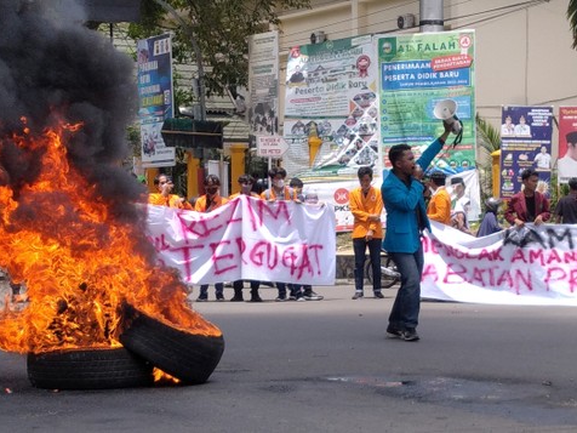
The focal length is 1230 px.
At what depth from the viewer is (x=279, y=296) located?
17.7m

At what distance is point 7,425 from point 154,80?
21936mm

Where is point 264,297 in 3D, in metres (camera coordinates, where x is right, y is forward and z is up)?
(-0.36, 18.53, -1.23)

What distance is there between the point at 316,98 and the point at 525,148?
5040 mm

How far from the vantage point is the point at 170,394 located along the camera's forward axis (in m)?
7.96

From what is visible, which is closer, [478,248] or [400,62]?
[478,248]

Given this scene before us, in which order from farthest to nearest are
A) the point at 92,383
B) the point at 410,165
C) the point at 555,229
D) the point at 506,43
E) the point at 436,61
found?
the point at 506,43 → the point at 436,61 → the point at 555,229 → the point at 410,165 → the point at 92,383

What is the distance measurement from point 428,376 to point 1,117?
353 centimetres

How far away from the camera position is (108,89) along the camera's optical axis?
865cm

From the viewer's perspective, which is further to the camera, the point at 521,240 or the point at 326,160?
the point at 326,160

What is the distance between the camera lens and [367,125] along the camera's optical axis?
26.7 m

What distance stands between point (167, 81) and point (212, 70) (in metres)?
6.84

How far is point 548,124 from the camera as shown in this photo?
24.9 meters

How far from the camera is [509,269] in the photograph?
1619cm

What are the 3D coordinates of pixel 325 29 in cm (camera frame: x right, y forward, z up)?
(128, 4256, 647)

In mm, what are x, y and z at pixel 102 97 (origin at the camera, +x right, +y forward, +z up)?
(-1308, 8613, 835)

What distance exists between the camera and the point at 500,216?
26.2m

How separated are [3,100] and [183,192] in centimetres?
2989

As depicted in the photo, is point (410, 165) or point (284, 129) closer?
point (410, 165)

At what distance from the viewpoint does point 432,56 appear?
25.6m

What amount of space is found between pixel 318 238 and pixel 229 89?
17408mm

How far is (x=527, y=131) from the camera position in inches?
987

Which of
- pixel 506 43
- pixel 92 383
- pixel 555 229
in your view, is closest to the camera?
pixel 92 383
